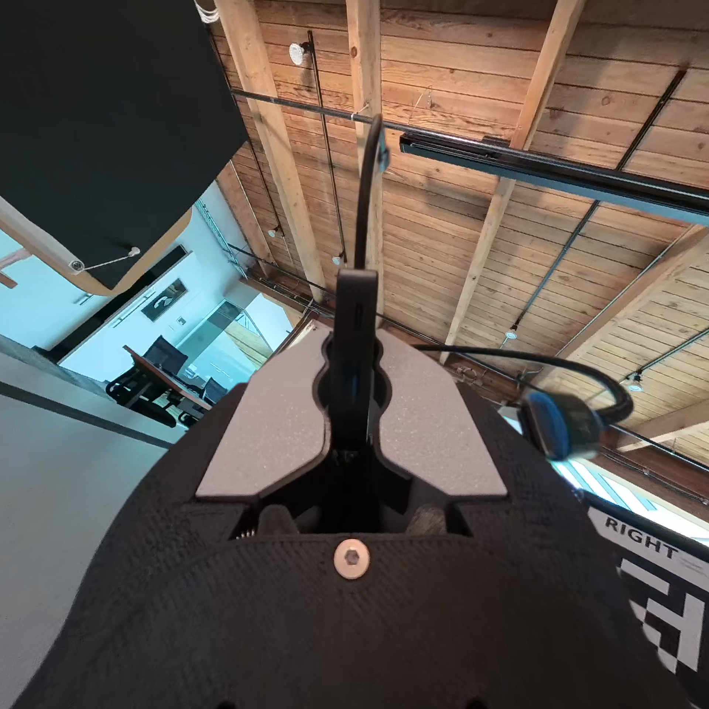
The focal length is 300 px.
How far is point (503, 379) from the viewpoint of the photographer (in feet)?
14.793

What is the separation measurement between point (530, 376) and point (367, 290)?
4720 mm

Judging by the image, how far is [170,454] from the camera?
7.2cm

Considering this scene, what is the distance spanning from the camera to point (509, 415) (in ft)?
12.205

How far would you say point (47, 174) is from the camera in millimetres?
340

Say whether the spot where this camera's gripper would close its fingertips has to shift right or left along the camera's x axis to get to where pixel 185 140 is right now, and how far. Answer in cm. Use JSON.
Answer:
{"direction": "left", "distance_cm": 27.7}

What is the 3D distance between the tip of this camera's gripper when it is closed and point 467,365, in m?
4.877

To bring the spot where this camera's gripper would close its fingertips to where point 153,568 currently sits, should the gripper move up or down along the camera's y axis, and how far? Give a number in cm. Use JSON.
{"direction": "down", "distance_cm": 4.7}

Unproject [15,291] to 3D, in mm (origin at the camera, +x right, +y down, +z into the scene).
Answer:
(-3909, -731, 3432)

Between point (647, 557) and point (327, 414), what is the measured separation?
71.6 centimetres

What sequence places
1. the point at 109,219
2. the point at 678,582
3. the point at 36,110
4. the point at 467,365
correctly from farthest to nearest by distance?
the point at 467,365 > the point at 678,582 > the point at 109,219 > the point at 36,110

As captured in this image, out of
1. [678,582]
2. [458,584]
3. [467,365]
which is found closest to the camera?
[458,584]

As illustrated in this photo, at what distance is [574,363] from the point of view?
230 millimetres

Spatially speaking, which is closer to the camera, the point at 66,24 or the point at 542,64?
the point at 66,24

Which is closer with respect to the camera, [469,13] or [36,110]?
[36,110]

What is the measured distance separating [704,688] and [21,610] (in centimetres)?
74.7

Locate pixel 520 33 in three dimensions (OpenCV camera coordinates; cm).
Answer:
(97.9, -189.8, 175.8)

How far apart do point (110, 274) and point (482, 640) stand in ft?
1.816

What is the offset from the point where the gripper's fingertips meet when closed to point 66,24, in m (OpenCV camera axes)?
(-0.320, -0.358, 0.188)

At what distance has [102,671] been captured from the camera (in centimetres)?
3.9

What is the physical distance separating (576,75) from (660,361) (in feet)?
8.576

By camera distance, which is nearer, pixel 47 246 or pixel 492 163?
pixel 47 246

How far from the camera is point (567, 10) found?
4.697 ft

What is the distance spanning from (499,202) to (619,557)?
2436 mm

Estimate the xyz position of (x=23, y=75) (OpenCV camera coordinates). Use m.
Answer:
(-0.343, -0.289, 0.308)

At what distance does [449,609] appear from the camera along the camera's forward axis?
0.044 meters

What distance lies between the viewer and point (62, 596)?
0.169m
